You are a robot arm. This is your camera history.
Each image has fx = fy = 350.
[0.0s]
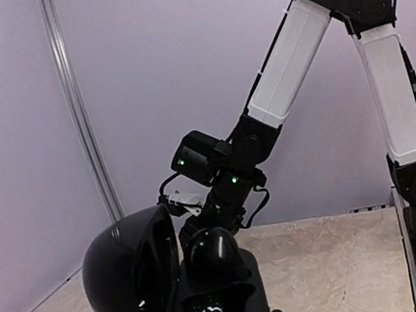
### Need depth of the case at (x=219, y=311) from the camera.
7 cm

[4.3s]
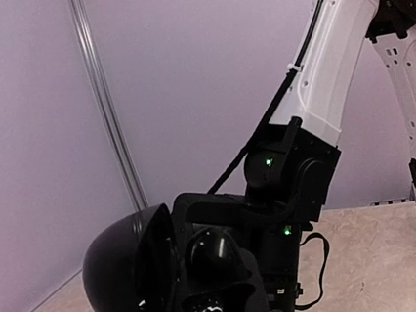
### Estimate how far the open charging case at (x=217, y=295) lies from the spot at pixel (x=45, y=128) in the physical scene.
80 cm

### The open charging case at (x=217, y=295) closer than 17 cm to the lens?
yes

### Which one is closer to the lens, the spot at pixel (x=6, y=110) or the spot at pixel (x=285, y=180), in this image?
the spot at pixel (x=285, y=180)

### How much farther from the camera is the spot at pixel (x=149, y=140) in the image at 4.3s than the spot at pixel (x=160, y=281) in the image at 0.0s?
86 cm

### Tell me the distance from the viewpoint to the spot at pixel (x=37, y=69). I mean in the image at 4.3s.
76 cm

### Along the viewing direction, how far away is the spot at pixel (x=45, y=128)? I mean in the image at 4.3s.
76 cm

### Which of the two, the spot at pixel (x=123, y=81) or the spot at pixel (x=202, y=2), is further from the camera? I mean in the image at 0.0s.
the spot at pixel (x=123, y=81)

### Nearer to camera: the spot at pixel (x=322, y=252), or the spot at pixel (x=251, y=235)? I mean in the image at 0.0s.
the spot at pixel (x=322, y=252)

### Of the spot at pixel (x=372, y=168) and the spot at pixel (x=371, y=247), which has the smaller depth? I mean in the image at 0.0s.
the spot at pixel (x=371, y=247)

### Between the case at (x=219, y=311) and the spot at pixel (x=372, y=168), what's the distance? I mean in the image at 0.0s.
71 cm

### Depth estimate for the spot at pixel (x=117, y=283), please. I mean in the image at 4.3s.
7 cm

